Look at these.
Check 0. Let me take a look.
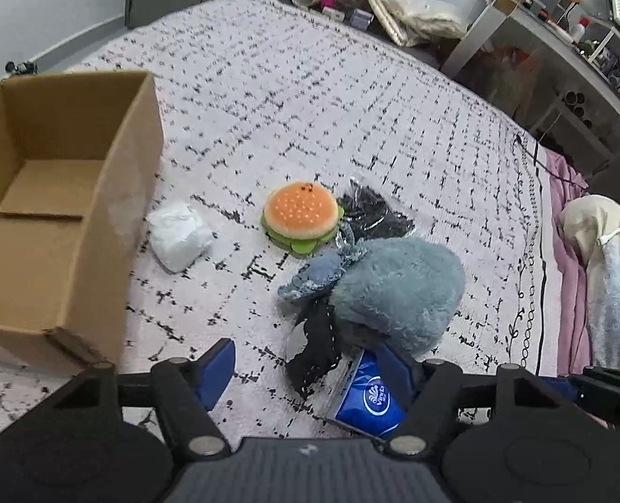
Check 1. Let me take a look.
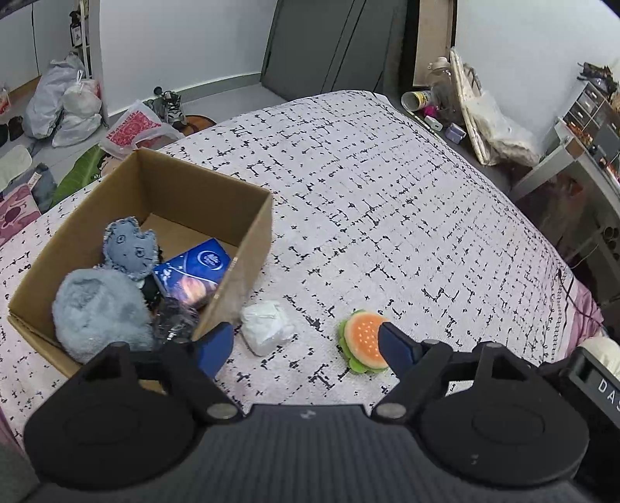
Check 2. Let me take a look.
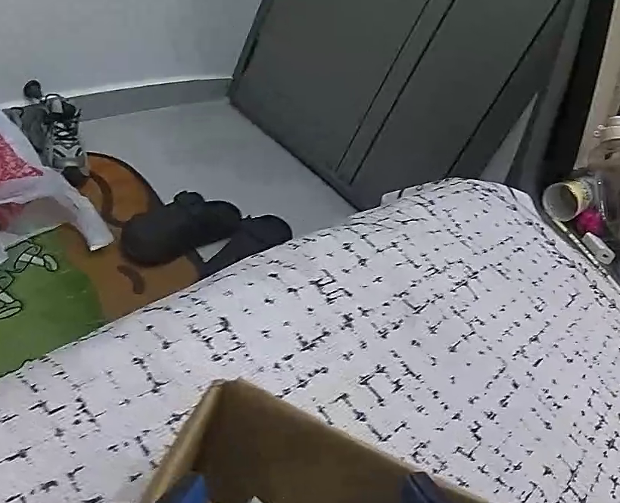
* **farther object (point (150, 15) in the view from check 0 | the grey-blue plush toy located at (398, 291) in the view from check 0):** point (150, 15) in the view from check 0
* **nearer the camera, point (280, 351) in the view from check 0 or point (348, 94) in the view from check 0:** point (280, 351) in the view from check 0
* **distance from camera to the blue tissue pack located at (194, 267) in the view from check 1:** 25 cm
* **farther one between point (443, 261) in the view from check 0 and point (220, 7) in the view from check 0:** point (220, 7) in the view from check 0
